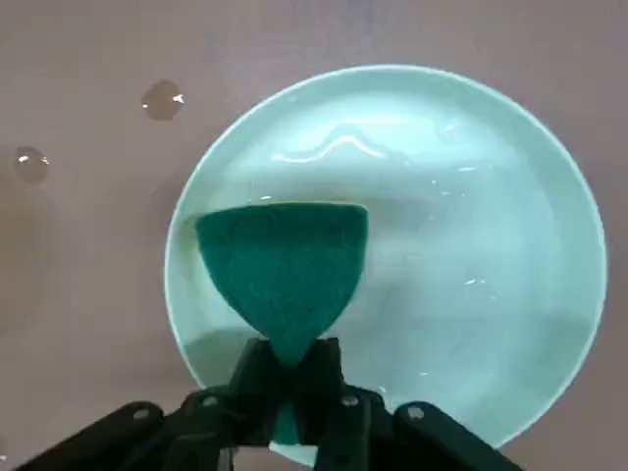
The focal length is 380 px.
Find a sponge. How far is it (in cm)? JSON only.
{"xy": [282, 271], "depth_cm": 13.1}
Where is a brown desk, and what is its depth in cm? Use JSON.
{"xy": [79, 244], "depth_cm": 18.6}
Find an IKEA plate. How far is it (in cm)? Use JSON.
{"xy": [471, 244], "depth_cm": 16.8}
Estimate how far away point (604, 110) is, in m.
0.15
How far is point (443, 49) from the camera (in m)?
0.15
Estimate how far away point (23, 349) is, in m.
0.20
